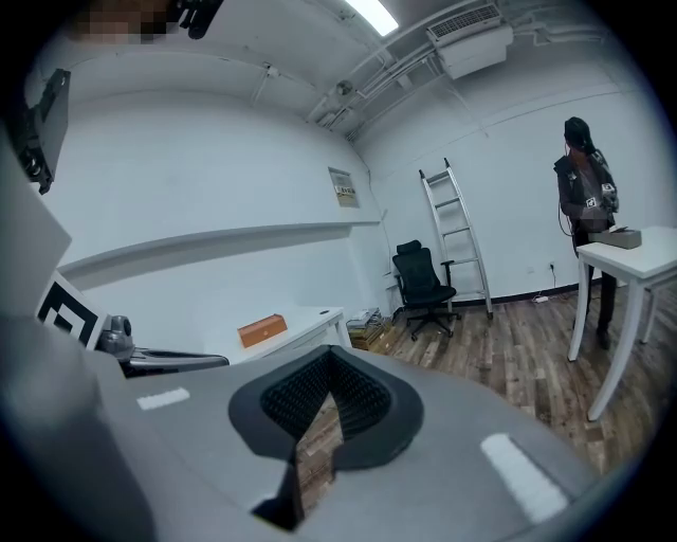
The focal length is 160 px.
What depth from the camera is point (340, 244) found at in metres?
1.963

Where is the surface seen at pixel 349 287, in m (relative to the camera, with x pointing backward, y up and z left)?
(-1.931, -0.247, -0.170)

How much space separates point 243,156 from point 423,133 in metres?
2.277

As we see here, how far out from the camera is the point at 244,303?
1.145 meters

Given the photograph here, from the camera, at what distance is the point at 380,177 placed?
90.84 inches

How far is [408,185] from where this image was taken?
2.035 metres

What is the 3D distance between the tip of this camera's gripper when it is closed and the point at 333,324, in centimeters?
88.9

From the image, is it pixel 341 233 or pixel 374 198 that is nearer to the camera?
pixel 341 233

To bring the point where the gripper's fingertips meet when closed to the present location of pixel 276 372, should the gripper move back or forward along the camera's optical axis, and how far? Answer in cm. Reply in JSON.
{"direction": "back", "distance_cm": 4.0}

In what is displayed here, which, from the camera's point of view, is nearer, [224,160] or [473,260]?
[224,160]

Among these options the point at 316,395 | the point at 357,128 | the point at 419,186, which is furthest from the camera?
the point at 357,128

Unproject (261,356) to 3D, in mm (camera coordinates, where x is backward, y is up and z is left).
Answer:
(-613, -392, 325)

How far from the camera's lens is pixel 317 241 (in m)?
1.743

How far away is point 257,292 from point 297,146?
166.9cm

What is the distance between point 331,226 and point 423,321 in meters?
1.584

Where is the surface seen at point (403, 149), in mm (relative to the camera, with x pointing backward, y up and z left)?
(-1930, 1726, -998)

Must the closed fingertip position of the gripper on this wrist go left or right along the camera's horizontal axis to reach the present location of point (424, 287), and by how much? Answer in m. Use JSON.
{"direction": "right", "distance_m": 1.101}

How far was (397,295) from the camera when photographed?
2.397m

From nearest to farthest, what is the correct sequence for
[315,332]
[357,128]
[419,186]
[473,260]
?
[315,332] → [473,260] → [419,186] → [357,128]

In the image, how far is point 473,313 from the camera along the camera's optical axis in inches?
61.67

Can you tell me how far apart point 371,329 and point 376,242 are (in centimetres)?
125.8

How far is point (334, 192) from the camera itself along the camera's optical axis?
1.838m

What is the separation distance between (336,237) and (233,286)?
127.2 cm

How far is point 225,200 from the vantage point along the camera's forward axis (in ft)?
3.345

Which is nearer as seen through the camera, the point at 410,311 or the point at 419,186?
the point at 419,186

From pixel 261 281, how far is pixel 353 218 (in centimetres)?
133.0

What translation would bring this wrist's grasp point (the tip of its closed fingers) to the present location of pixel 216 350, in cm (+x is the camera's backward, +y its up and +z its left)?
(-59.4, -41.0, 65.1)
